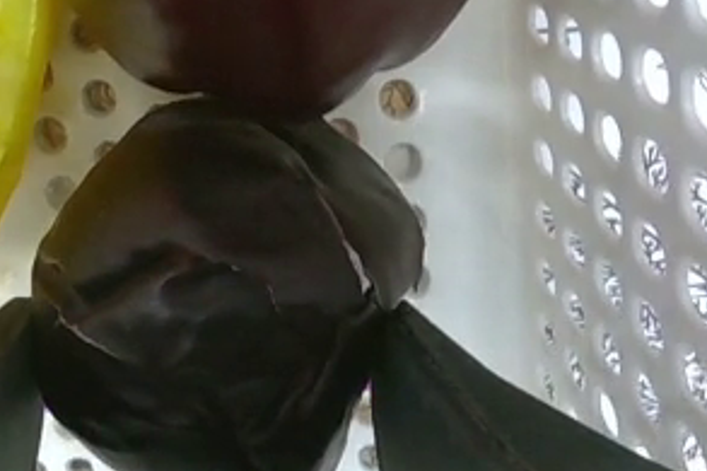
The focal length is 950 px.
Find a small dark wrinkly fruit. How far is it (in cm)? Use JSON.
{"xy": [230, 259], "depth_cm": 11.9}
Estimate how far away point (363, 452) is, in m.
0.20
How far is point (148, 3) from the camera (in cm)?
10.6
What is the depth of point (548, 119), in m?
0.15
